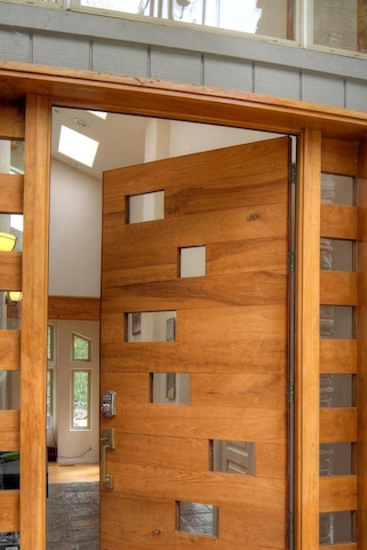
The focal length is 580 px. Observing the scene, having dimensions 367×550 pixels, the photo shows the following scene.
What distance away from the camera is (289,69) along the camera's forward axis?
2537mm

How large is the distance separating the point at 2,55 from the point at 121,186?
0.97m

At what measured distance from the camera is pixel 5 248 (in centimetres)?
234

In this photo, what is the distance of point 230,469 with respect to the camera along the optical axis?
2621 mm

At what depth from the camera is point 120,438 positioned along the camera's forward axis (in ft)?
9.59

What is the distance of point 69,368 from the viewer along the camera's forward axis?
9.32 meters

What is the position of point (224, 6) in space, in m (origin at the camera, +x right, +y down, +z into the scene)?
(0.18, -1.08, 2.57)

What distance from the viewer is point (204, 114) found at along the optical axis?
8.27ft

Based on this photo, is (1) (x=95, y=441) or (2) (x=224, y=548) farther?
(1) (x=95, y=441)

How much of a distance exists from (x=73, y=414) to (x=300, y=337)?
23.4ft

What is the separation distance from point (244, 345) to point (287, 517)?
79 cm

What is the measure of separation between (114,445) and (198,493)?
1.79ft

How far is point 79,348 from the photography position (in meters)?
9.60

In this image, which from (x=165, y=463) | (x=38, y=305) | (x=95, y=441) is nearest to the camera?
(x=38, y=305)

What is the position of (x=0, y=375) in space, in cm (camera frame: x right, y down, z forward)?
(-70, 39, 225)

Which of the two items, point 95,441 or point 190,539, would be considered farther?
point 95,441

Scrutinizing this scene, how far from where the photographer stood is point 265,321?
8.46ft

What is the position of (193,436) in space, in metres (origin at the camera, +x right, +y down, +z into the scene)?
(0.05, 0.77, 2.68)

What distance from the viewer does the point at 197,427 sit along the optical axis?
2.68 metres

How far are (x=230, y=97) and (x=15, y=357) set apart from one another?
132 centimetres

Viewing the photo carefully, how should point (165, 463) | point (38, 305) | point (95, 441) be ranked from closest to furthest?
point (38, 305)
point (165, 463)
point (95, 441)

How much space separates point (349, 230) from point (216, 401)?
39.0 inches
